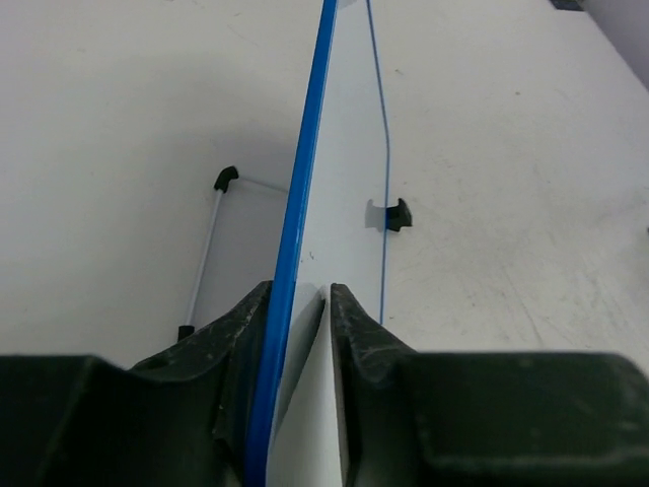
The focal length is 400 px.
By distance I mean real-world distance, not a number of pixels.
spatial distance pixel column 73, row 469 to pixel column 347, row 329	68 millimeters.
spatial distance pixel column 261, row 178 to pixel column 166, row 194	81 millimeters.
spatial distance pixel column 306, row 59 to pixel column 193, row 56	124 millimeters.
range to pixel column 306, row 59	435 millimeters.
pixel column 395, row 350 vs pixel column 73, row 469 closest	Pixel column 73, row 469.
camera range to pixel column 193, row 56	379 millimeters.
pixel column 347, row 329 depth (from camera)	96 millimeters.
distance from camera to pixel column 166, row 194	313 millimeters.
